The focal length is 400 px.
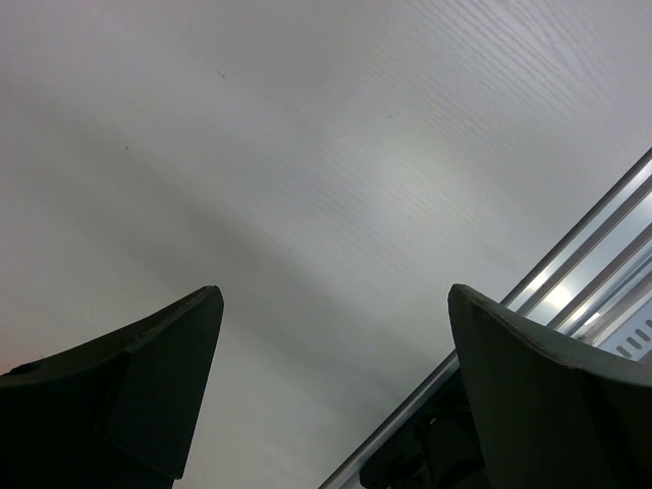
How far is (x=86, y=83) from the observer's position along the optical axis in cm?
26.5

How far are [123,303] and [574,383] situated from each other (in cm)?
32.5

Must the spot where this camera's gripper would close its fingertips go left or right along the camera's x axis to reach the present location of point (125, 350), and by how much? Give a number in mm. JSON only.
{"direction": "left", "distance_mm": 45}

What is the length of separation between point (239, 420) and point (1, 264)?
0.23m

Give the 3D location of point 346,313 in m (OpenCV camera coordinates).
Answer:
(0.013, 0.055, 0.323)

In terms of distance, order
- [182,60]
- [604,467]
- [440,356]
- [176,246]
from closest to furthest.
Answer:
[604,467], [182,60], [176,246], [440,356]

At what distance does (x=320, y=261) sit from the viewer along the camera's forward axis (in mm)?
309

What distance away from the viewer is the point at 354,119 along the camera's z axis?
27.5cm

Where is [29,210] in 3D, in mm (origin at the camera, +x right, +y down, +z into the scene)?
(-224, -26, 292)

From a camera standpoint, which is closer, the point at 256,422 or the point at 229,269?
the point at 229,269

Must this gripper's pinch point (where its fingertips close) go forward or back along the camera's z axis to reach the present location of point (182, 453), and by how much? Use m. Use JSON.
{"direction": "back", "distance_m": 0.036}

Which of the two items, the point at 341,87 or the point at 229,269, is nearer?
the point at 341,87

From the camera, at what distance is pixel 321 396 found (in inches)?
13.76

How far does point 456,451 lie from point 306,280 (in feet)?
0.57

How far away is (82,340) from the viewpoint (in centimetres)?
32.7

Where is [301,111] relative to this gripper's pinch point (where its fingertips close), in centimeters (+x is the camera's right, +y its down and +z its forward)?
(-2.2, -11.1, 12.4)

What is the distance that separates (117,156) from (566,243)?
1.123 feet

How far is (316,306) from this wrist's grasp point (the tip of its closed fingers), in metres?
0.17

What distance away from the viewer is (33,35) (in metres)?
0.26

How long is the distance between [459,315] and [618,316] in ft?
0.90

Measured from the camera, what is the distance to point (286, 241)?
11.94 inches

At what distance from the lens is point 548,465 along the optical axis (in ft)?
0.26

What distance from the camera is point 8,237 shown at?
11.74 inches

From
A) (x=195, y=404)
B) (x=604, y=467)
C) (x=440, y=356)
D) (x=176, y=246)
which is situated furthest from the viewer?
(x=440, y=356)

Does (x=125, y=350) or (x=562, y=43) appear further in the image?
(x=562, y=43)

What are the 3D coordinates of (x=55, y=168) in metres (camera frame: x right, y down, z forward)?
(-0.198, -0.055, 0.283)

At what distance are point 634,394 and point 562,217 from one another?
28.2cm
